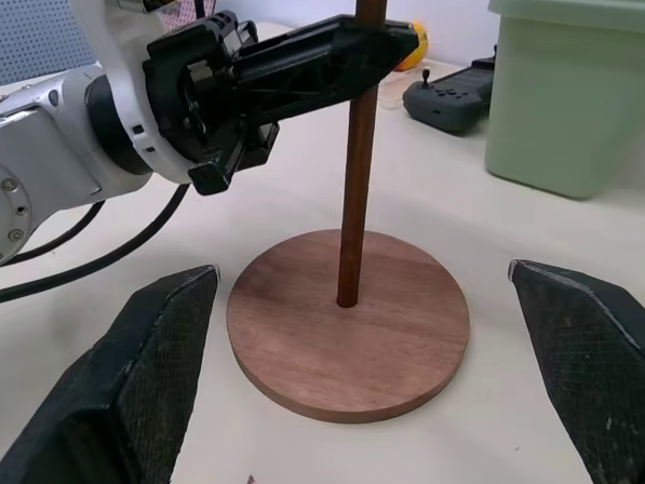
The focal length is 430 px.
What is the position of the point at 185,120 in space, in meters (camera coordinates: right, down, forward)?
(-0.056, -0.050, 0.173)

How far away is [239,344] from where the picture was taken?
239mm

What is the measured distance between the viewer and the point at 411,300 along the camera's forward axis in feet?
0.863

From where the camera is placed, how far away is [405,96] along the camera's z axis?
483 millimetres

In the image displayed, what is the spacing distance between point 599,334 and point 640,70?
0.962 feet

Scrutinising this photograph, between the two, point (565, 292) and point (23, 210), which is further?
point (23, 210)

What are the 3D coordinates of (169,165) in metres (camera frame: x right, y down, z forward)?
(-0.066, -0.033, 0.182)

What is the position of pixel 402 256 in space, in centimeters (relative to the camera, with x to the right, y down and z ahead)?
(5.5, 1.0, 29.3)

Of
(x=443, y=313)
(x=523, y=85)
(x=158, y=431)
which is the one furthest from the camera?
(x=523, y=85)

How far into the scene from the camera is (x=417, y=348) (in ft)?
0.775

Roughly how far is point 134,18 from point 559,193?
0.355 metres

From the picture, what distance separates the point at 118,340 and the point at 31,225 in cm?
17.3

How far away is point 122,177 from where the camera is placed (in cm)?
20.6

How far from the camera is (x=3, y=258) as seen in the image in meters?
0.194

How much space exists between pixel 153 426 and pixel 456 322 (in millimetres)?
212

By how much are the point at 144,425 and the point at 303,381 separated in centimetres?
16.5

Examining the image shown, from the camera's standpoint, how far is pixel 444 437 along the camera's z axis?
8.22 inches

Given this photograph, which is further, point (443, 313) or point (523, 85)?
point (523, 85)

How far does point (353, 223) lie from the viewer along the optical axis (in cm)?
21.8

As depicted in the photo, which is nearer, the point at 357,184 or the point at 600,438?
the point at 600,438

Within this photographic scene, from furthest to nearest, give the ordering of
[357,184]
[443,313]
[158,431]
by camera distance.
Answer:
1. [443,313]
2. [357,184]
3. [158,431]

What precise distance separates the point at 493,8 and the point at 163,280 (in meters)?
0.325

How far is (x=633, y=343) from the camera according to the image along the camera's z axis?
63 millimetres
